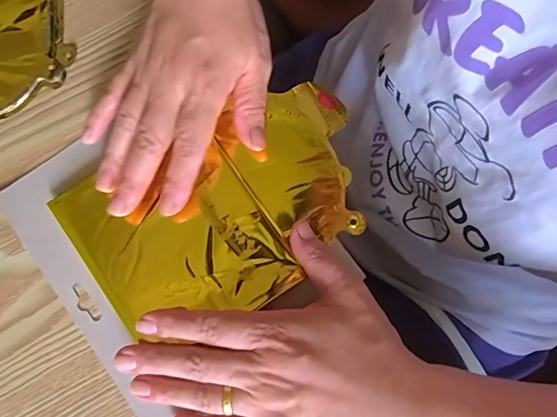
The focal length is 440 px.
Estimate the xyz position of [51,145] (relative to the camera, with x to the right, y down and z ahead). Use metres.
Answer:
(-0.157, -0.044, 0.302)

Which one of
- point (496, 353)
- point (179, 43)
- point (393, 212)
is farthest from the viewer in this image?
point (496, 353)

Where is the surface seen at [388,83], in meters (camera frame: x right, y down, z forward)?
(0.079, -0.091, 0.315)

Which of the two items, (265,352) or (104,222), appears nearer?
(265,352)

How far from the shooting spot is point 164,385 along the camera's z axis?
252mm

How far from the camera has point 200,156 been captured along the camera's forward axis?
26.0cm

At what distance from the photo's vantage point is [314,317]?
0.246 metres

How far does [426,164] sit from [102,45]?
24.9 centimetres

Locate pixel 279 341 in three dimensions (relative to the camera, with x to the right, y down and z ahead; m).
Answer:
(0.001, 0.073, 0.239)

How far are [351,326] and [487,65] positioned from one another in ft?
0.489

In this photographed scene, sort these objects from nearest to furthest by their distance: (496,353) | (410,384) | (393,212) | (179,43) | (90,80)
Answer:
1. (410,384)
2. (179,43)
3. (90,80)
4. (393,212)
5. (496,353)

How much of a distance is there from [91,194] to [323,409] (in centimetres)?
19.3

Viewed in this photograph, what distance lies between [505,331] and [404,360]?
0.749 ft

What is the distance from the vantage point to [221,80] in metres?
0.255

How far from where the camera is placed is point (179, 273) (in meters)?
0.275

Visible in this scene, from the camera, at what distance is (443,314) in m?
0.409

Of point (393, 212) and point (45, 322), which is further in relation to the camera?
point (393, 212)

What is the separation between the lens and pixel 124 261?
0.276 m

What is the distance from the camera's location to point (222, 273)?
0.275m

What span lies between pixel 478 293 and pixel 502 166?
179 millimetres

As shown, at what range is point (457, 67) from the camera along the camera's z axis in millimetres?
219

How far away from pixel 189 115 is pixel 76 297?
5.48 inches

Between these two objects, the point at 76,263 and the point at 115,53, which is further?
the point at 115,53
